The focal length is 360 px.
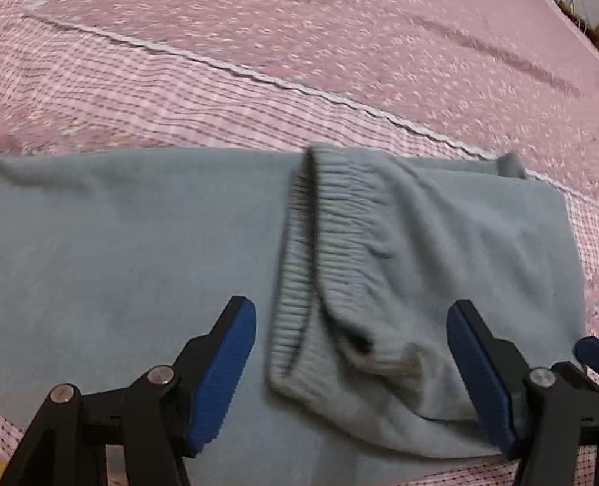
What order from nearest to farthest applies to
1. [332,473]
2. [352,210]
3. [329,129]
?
[332,473] < [352,210] < [329,129]

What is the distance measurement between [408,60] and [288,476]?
325 mm

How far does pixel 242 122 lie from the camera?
7.93 inches

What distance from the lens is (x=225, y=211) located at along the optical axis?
17.4cm

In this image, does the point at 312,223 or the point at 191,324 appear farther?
the point at 312,223

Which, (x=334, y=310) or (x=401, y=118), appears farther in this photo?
(x=401, y=118)

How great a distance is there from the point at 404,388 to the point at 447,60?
31.7 cm

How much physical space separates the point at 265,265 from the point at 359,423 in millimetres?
83

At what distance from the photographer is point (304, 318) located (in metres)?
0.156

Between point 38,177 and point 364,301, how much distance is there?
7.22 inches

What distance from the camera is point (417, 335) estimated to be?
15.3 centimetres

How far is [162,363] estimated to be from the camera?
138mm

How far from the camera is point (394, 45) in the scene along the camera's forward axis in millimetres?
293

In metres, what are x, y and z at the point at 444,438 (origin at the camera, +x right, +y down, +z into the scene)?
(0.063, 0.093, 0.140)

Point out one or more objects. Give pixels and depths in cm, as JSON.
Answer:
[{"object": "pants", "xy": [140, 279], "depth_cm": 15.1}, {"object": "bed", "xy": [364, 43], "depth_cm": 28.0}]

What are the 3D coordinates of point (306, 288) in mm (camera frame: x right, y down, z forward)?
(3, 21, 162)

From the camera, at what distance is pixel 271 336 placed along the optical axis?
0.155 meters

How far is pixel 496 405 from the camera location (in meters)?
0.073
